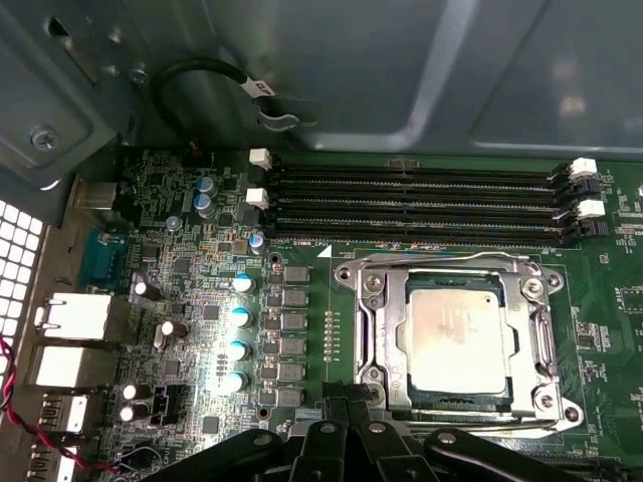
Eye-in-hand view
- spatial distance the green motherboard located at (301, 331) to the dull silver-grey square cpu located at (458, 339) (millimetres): 66
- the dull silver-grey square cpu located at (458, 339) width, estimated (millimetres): 43
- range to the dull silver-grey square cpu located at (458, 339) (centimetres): 16
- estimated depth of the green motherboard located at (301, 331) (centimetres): 17
